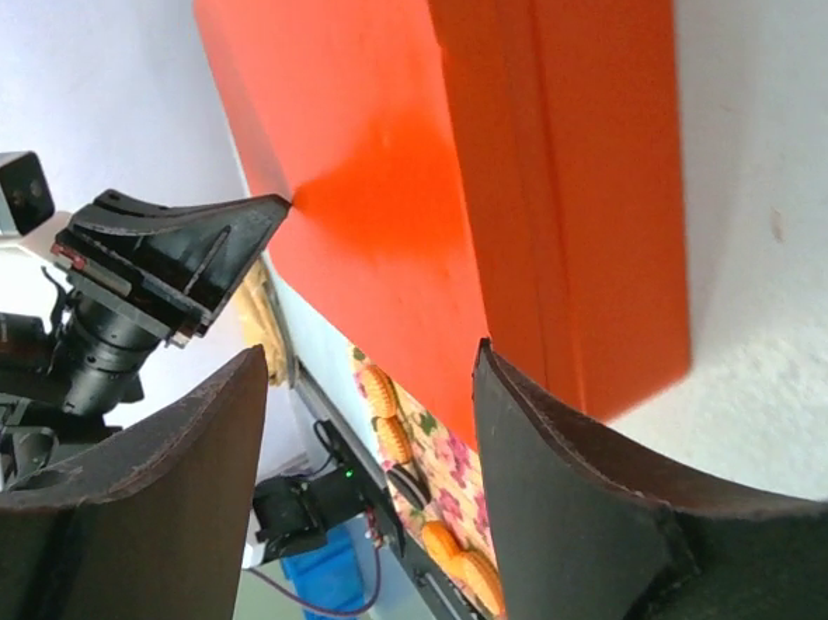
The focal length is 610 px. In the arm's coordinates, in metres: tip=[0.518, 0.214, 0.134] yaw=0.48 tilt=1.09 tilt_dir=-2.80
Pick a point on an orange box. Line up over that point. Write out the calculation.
Orange box: pixel (446, 84)
Where the gripper would land: (699, 226)
Offset right in the image ≈ -0.033 m
Offset up in the image ≈ 0.049 m
Image right, in the arm's axes = (cos(yaw), sin(yaw)) = (cos(0.48), sin(0.48)) = (0.887, 0.462)
Image up, in the arm's axes = (-sin(yaw), cos(yaw)) = (-0.462, 0.887)
Move = offset right * image right + offset up * image up = -0.033 * (0.887, 0.462) + 0.049 * (-0.462, 0.887) = (-0.052, 0.028) m
New position = tip + move = (0.518, 0.214) + (-0.052, 0.028) = (0.466, 0.242) m
Length of the move = sqrt((-0.052)^2 + 0.028^2) = 0.059 m
Lined up before the move (within 0.02 m)? 0.059 >= 0.02, so no
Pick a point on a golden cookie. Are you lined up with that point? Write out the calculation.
Golden cookie: pixel (480, 575)
Where the gripper would land: (699, 226)
Offset right in the image ≈ -0.034 m
Offset up in the image ≈ -0.356 m
Image right, in the arm's axes = (cos(yaw), sin(yaw)) = (cos(0.48), sin(0.48)) = (0.887, 0.462)
Image up, in the arm's axes = (-sin(yaw), cos(yaw)) = (-0.462, 0.887)
Move = offset right * image right + offset up * image up = -0.034 * (0.887, 0.462) + (-0.356) * (-0.462, 0.887) = (0.134, -0.331) m
New position = tip + move = (0.518, 0.214) + (0.134, -0.331) = (0.652, -0.117) m
Length of the move = sqrt(0.134^2 + (-0.331)^2) = 0.357 m
Lined up (within 0.02 m)? 0.357 >= 0.02, so no
